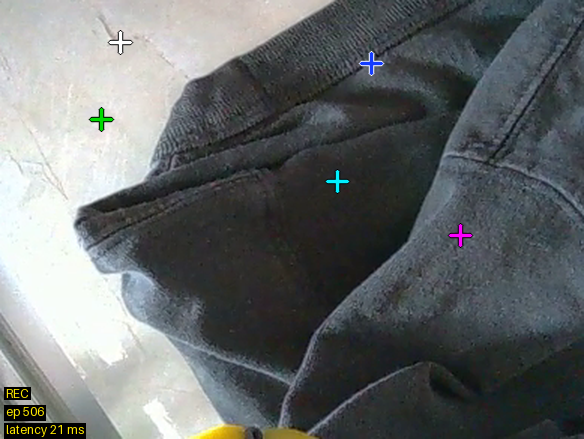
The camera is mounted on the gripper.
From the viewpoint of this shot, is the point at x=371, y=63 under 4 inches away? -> no
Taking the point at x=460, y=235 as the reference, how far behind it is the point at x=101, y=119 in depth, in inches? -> 1.9 inches
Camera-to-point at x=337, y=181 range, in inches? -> 7.8 inches
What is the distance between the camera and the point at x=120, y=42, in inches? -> 8.2 inches
